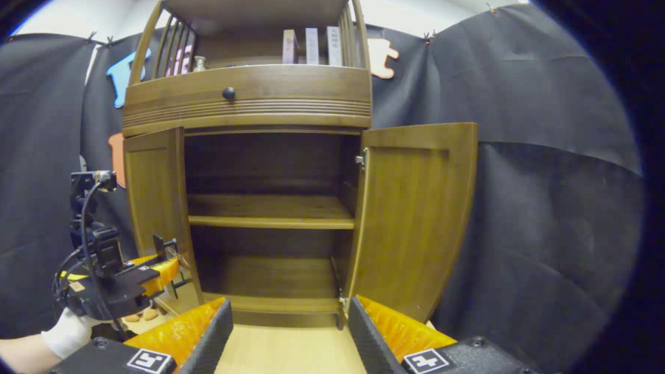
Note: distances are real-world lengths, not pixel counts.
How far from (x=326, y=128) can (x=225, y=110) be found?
8.21 inches

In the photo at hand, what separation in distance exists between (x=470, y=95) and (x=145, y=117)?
1167mm

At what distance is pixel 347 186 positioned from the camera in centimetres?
66.4

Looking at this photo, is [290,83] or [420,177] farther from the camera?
[290,83]

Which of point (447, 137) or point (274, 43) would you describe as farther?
point (274, 43)

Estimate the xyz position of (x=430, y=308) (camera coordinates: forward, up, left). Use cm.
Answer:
(24.0, -16.3, -13.0)

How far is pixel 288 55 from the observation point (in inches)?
25.05

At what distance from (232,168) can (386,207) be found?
23.91 inches

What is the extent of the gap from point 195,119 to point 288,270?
25.57 inches

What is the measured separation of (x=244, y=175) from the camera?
2.640 ft

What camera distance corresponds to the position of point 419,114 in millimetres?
1088

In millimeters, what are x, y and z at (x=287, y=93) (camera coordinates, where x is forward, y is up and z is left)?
(435, 215, 82)

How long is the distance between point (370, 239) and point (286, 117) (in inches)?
12.57

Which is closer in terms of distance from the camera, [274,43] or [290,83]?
[290,83]

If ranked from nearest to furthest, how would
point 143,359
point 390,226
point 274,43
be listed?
point 143,359, point 390,226, point 274,43

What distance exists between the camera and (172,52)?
54.8 cm

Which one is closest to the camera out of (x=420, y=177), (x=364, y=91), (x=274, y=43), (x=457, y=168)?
(x=457, y=168)

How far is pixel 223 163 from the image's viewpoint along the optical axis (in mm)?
781

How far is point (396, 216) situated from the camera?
0.362m

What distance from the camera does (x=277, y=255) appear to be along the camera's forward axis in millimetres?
893

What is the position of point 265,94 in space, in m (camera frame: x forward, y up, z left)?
(0.428, 0.213, 0.124)

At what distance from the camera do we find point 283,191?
2.748 ft

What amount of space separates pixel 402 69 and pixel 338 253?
1037mm
